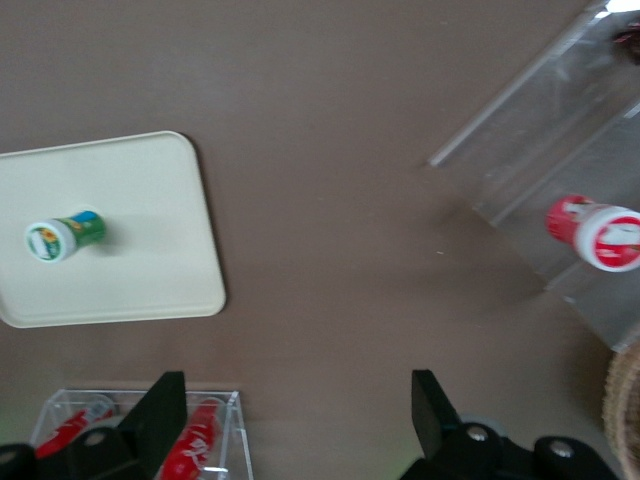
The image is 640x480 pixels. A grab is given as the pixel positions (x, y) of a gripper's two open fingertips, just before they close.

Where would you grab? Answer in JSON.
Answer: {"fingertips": [[49, 209], [77, 262]]}

